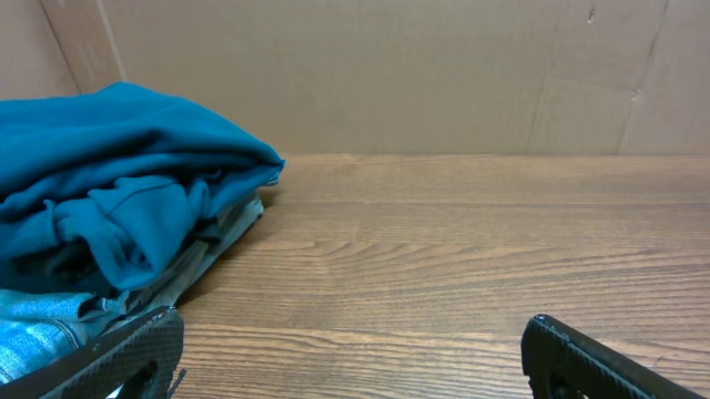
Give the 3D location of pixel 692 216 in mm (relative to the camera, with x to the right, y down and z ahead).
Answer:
(410, 20, 434)

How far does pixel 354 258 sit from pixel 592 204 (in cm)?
32.3

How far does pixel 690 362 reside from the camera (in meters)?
0.267

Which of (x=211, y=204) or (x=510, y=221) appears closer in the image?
(x=211, y=204)

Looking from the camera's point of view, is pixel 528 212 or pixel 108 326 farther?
pixel 528 212

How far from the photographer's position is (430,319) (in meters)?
0.310

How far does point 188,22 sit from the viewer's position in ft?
1.758

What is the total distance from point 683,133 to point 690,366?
0.479 metres

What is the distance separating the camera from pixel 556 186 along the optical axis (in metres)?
0.506

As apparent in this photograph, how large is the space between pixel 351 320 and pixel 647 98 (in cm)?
57.9

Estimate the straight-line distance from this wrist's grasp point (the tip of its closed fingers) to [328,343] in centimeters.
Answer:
21.3

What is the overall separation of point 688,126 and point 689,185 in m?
0.137

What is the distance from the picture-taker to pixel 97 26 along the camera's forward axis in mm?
546

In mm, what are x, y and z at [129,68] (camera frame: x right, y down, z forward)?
(-366, -214, 575)

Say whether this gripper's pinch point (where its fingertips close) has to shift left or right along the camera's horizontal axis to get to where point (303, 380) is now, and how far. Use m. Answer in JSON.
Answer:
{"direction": "left", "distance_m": 0.038}

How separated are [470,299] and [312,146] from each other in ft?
1.292

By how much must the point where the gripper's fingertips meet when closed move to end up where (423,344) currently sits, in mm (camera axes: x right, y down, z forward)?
(54, 81, 193)

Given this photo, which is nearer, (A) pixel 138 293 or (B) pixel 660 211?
(A) pixel 138 293

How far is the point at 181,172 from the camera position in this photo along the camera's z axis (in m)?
0.286

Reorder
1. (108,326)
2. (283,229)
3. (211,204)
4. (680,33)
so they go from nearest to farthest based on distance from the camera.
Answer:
(108,326), (211,204), (283,229), (680,33)

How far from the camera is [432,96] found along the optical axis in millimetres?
571

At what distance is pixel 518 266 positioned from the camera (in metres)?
0.365

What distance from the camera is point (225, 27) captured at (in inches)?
21.12

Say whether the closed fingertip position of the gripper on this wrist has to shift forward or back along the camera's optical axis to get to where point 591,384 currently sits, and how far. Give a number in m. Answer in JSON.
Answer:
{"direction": "back", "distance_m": 0.026}

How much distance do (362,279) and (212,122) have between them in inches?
8.32

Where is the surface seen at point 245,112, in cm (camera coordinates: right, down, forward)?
(-18.5, -14.7, 60.1)

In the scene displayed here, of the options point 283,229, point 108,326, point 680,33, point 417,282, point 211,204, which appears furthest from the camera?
point 680,33
